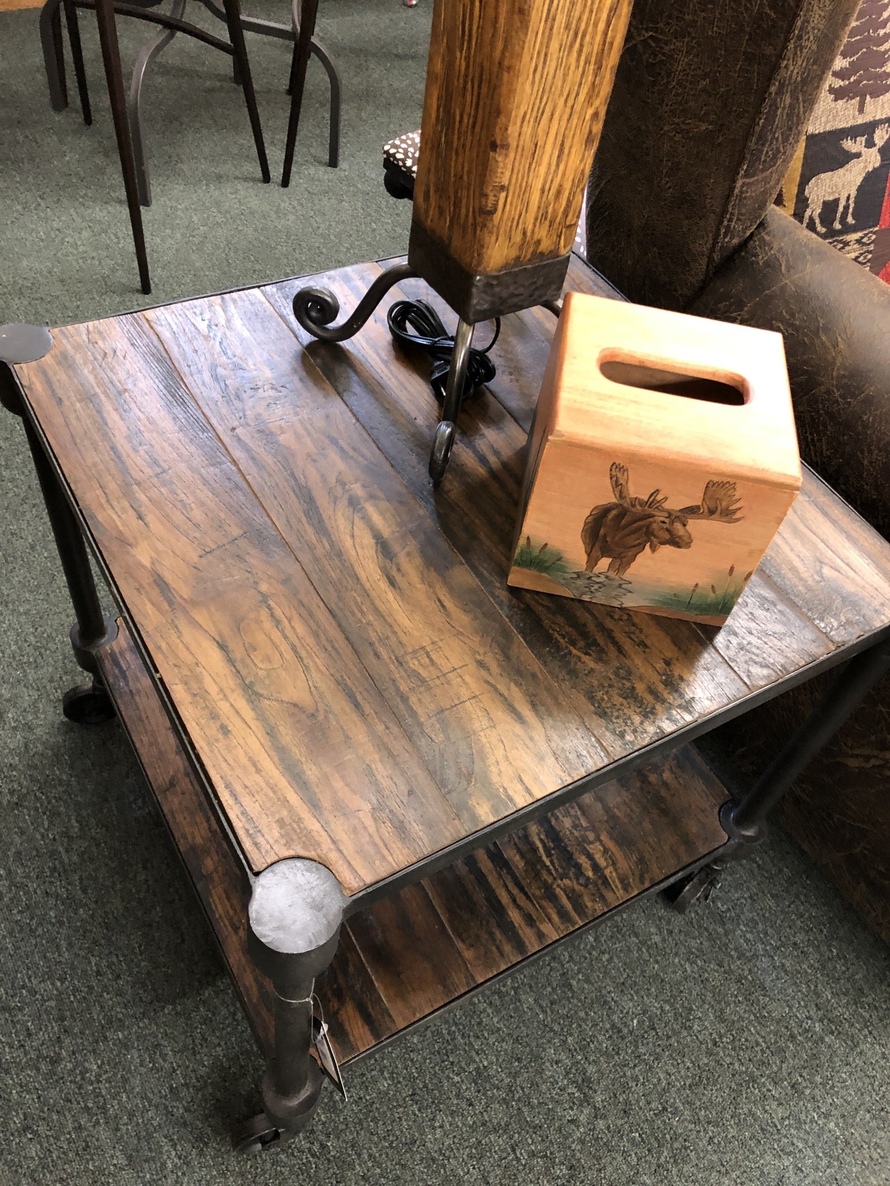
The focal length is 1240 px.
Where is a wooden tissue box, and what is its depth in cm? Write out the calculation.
Pixel: (655, 461)
Endpoints: (622, 606), (688, 317)
Apparent size = sqrt((688 - 622)**2 + (606 - 317)**2) = 296 px
True size ~ 18.3 cm
Distance = focal length * true size / apparent size = 1240 * 18.3 / 296 = 76.7 cm
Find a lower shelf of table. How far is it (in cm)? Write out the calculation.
Pixel: (447, 903)
Endpoints: (185, 865), (712, 850)
Apparent size = sqrt((712 - 185)**2 + (865 - 850)**2) = 527 px
True size ~ 41.3 cm
Distance = focal length * true size / apparent size = 1240 * 41.3 / 527 = 97.2 cm
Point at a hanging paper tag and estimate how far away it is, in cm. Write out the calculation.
Pixel: (327, 1054)
Endpoints: (313, 1014), (344, 1098)
Apparent size = sqrt((344 - 313)**2 + (1098 - 1014)**2) = 90 px
True size ~ 6.0 cm
Distance = focal length * true size / apparent size = 1240 * 6.0 / 90 = 82.7 cm
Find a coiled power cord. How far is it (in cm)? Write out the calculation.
Pixel: (439, 345)
Endpoints: (390, 306), (489, 382)
Apparent size = sqrt((489 - 390)**2 + (382 - 306)**2) = 125 px
True size ~ 9.6 cm
Distance = focal length * true size / apparent size = 1240 * 9.6 / 125 = 95.2 cm
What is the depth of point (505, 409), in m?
0.93
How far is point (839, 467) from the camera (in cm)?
96.3
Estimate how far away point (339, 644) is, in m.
0.77
